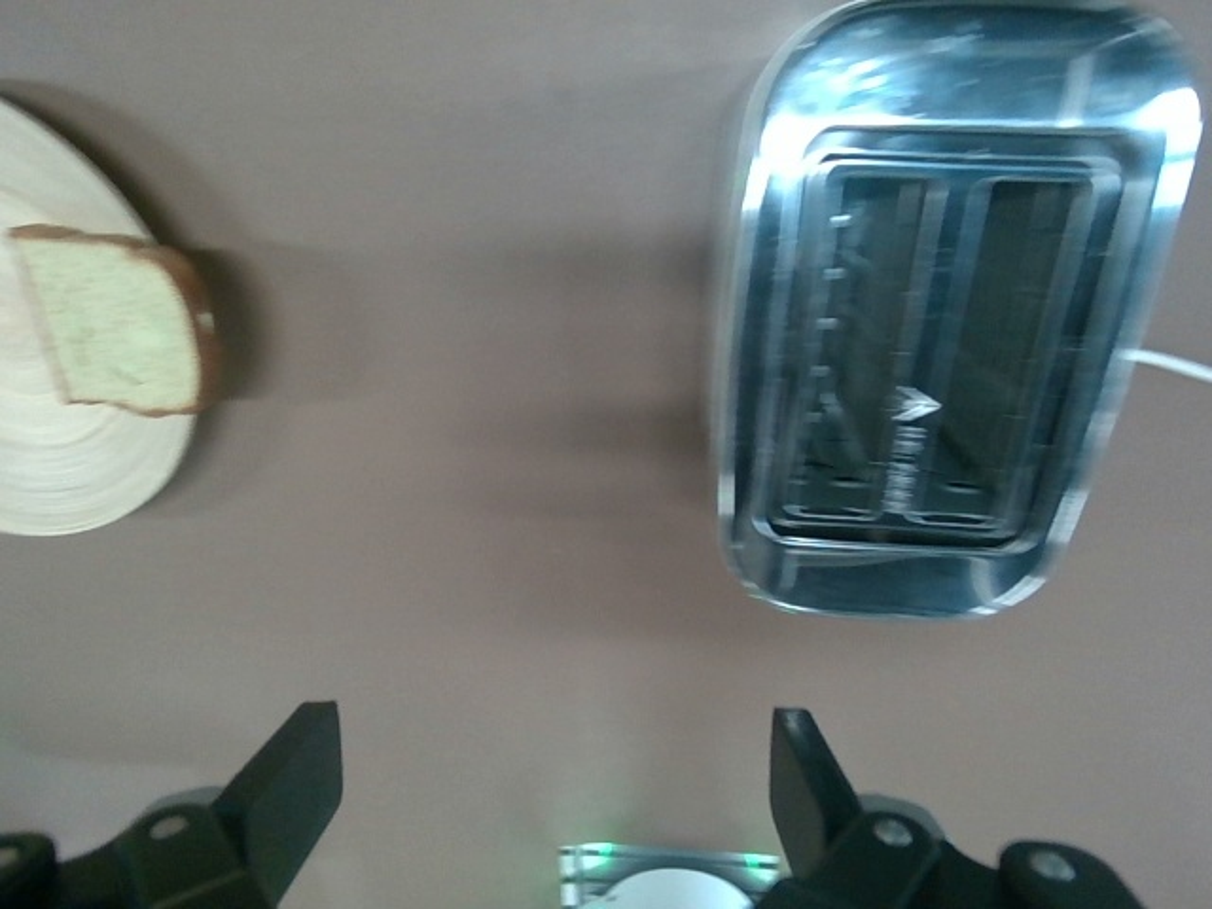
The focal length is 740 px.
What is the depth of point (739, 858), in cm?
66.0
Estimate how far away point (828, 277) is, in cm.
28.0
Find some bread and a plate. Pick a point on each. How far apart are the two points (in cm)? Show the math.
Bread: at (120, 302), depth ≈ 44.9 cm
Plate: at (82, 464), depth ≈ 52.8 cm
Gap across the image ≈ 13.0 cm
Depth gap = 52.8 - 44.9 = 7.9 cm
Distance = √(gap across the image² + depth gap²) = √(13.0² + 7.9²) = 15.2 cm
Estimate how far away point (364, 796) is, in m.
0.67
